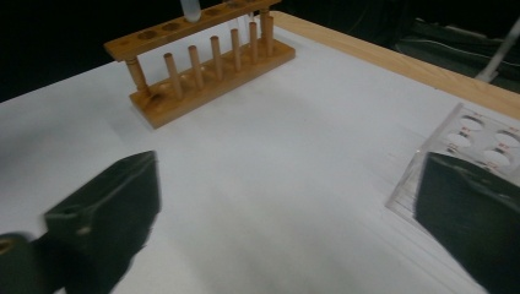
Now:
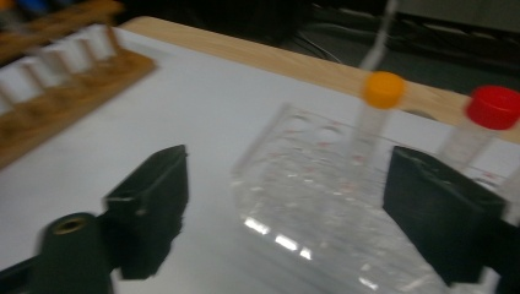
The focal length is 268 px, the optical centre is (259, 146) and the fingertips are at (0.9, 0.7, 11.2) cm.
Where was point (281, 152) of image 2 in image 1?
[460, 145]
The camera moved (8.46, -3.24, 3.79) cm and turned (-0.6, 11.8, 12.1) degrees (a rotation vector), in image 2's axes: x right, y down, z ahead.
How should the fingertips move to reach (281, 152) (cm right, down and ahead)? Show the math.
Same point in image 1: (460, 145)
Lens distortion: small
Corrected for the turn = (460, 145) rotated by (0.6, -11.8, -12.1) degrees = (381, 111)
Shift in x = 381 - 281 = 100 px
Pixels from centre = 381 - 259 = 122 px
Depth = (focal length * move right - pixels from centre * move ahead) / shift = (268 * 8.46 - 122 * 3.79) / 100 = (2267.28 - 462.38) / 100 = 1804.9 / 100 = 18.0 cm
Right of the camera = (x - centre x) * depth / focal length = (281 - 259) * 18.0 / 268 = 1.5 cm
Down from the camera = (y - centre y) * depth / focal length = (152 - 146) * 18.0 / 268 = 0.4 cm
Offset = (right, down, depth) - fingertips = (1.5, 0.4, 18.0) - (0.9, 0.7, 11.2) = (0.6, -0.3, 6.8) cm
Between the fingers? no
